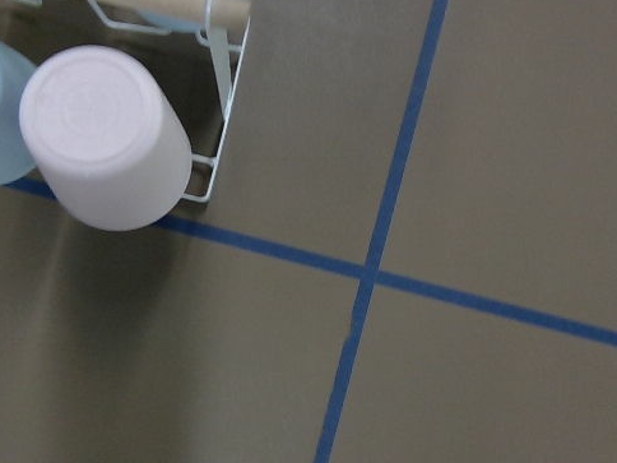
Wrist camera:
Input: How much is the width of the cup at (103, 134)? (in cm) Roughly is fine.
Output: Just about 6 centimeters.
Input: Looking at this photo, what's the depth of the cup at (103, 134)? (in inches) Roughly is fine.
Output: 9 inches or so.
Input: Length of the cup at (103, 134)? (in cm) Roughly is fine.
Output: It measures roughly 9 centimeters.
